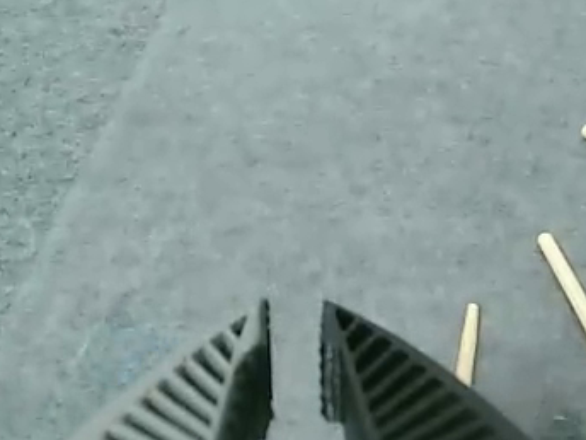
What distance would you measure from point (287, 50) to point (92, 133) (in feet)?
0.326

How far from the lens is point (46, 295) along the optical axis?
0.301 m

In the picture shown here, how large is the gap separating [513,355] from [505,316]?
0.049 feet

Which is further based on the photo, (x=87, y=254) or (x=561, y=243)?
(x=87, y=254)

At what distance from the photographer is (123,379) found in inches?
10.71

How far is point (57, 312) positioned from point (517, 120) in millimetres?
199

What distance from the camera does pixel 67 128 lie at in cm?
36.1

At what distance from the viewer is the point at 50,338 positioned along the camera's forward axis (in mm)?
288

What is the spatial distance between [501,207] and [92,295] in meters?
0.160

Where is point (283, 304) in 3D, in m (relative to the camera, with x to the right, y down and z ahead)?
(-0.003, 0.031, 0.280)

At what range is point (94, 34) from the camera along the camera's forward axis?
1.324 ft

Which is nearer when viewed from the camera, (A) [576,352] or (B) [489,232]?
(A) [576,352]

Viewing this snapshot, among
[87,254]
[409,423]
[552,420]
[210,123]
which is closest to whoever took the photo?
[409,423]

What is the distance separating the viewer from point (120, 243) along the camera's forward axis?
311 mm

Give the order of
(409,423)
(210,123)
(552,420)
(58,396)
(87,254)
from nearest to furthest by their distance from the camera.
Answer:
(409,423) < (552,420) < (58,396) < (87,254) < (210,123)

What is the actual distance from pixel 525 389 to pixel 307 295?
82 mm

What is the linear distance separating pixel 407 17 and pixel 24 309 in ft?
0.718

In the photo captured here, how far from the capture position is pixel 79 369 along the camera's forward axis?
0.278 m

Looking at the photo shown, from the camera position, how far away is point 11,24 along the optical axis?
1.381 feet

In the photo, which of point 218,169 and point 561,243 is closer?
point 561,243

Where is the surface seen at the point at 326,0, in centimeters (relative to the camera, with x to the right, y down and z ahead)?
(1.7, -11.2, 39.1)

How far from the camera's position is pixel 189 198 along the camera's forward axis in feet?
1.052

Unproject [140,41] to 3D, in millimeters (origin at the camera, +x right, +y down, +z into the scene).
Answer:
(-77, -91, 394)
